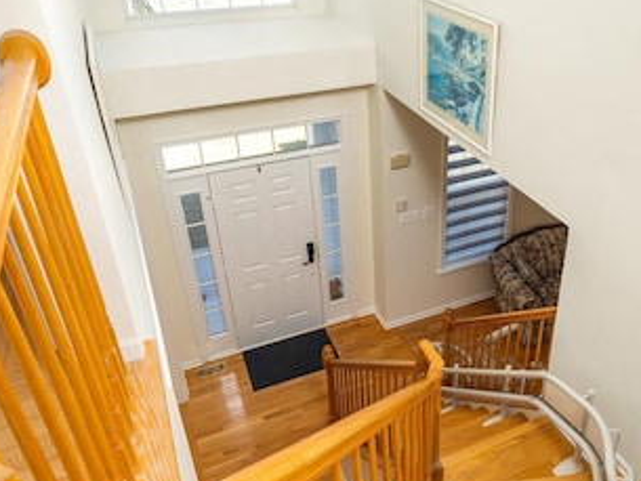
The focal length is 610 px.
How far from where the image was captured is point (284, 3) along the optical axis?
5.79 m

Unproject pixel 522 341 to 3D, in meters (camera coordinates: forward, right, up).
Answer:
(4.64, 1.60, -0.80)

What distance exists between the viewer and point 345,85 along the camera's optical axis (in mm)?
5186

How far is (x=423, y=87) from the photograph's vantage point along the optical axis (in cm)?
437

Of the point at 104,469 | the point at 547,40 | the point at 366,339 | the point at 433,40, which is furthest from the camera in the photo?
the point at 366,339

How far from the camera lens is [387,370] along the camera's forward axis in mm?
3940

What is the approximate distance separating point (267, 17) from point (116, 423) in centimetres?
484

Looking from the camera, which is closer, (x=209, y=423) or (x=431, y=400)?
(x=431, y=400)

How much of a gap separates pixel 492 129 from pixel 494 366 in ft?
6.57

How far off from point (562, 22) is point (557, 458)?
2.29m

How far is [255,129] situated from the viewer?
208 inches

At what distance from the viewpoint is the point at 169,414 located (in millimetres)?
2270

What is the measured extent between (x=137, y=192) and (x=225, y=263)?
1.06m

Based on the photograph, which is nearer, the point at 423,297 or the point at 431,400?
the point at 431,400

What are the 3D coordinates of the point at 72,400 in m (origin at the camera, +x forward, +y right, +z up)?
(1.17, -0.41, -0.27)

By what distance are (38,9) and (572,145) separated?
2.26 m

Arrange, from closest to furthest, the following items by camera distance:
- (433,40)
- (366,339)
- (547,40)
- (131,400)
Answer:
(131,400) → (547,40) → (433,40) → (366,339)

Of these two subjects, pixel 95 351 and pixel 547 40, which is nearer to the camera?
pixel 95 351

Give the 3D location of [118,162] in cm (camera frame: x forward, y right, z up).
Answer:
(376, -109, 45)

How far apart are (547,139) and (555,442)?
1709 mm

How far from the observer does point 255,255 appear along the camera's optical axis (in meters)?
5.93

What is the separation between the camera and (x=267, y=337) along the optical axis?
20.9 ft

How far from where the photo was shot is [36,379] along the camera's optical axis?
0.99 metres
